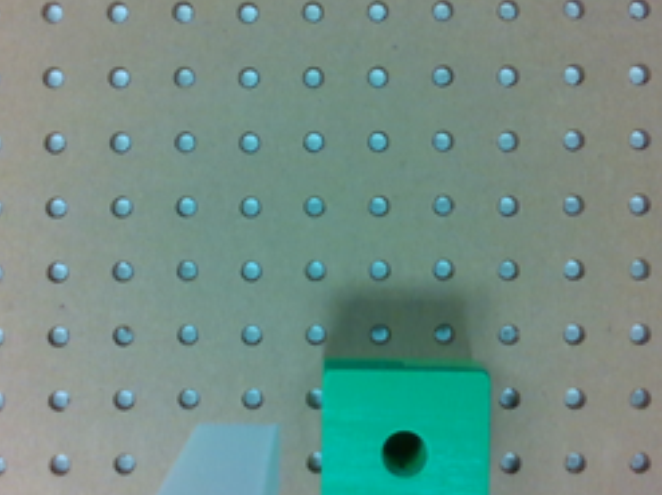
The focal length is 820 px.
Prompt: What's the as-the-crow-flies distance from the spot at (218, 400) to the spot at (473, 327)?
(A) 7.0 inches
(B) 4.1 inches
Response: B

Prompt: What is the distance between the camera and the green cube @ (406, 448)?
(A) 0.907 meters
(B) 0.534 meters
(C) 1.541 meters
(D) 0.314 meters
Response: D

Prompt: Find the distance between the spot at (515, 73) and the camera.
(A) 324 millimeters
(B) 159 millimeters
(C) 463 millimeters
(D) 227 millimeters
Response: A

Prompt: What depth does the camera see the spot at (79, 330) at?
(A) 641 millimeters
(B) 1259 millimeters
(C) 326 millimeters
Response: C

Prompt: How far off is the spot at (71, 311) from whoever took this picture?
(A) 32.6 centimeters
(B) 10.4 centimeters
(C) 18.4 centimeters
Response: A

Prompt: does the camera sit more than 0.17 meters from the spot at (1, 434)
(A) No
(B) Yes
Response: B

